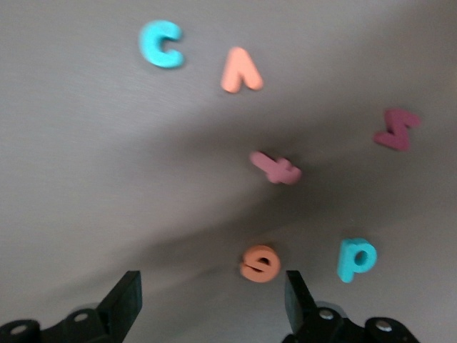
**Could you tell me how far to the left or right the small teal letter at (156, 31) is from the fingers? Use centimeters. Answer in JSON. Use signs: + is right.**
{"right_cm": -3.2}

